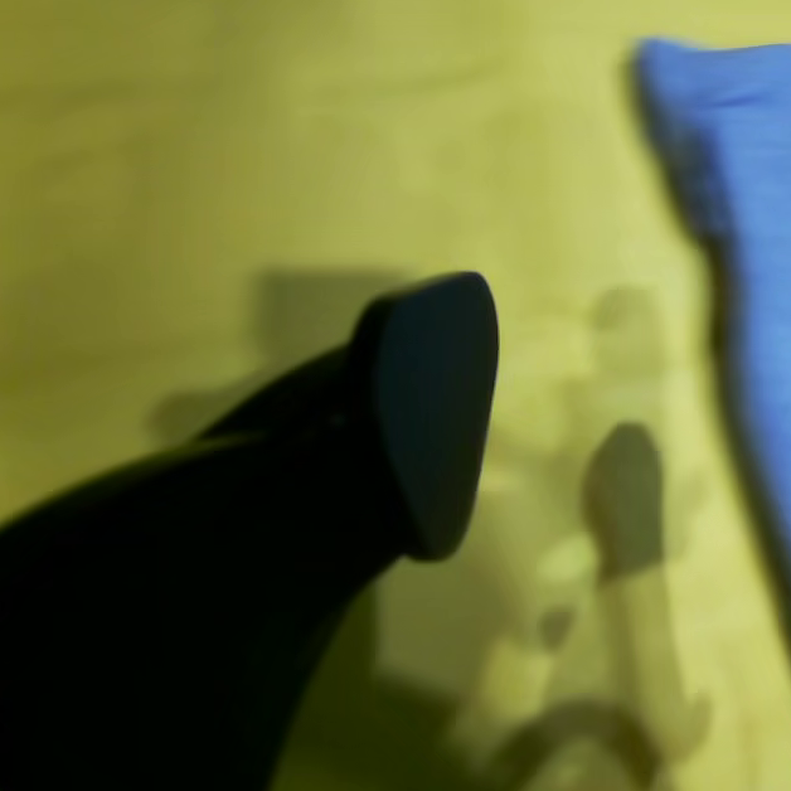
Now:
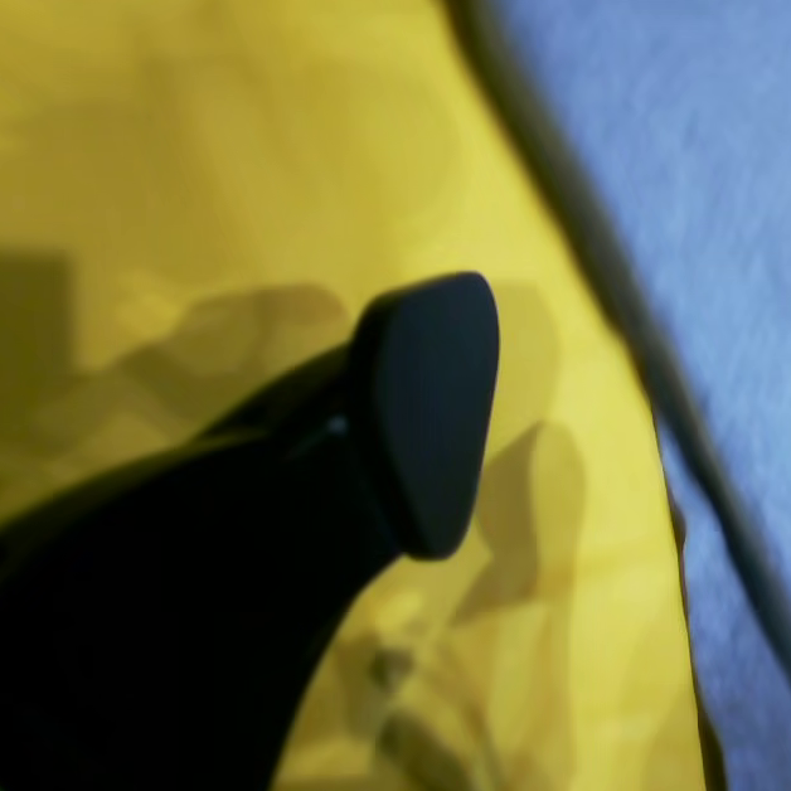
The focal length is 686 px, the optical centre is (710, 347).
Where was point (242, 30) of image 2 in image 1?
[547, 393]
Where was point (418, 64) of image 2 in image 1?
[680, 411]
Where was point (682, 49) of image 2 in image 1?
out of view
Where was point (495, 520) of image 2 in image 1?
out of view
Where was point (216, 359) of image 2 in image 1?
[482, 690]
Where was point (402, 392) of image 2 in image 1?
on the gripper
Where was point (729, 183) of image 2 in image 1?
out of view
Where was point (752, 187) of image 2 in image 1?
out of view
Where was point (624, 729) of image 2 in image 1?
out of view
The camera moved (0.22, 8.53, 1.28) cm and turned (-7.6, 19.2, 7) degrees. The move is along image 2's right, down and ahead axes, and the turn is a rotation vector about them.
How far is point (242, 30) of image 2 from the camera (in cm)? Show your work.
Match in image 1: (547, 393)
Lens distortion: small
With the camera's turn undone = (547, 393) rotated by (7.6, -19.2, -7) degrees = (275, 339)
Parallax in y = 339 - 30 = 309 px
Pixels from centre = 339 - 347 = -8 px
Depth = (focal length * move down - pixels from centre * move ahead) / parallax = (686 * 8.53 - (-8) * 1.28) / 309 = (5851.58 - (-10.24)) / 309 = 5861.82 / 309 = 19.0 cm
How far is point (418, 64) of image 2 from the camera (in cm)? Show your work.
Match in image 1: (680, 411)
Lens distortion: small
With the camera's turn undone = (680, 411) rotated by (7.6, -19.2, -7) degrees = (441, 339)
Parallax in y = 339 - 64 = 275 px
Pixels from centre = 339 - 347 = -8 px
Depth = (focal length * move down - pixels from centre * move ahead) / parallax = (686 * 8.53 - (-8) * 1.28) / 275 = (5851.58 - (-10.24)) / 275 = 5861.82 / 275 = 21.3 cm
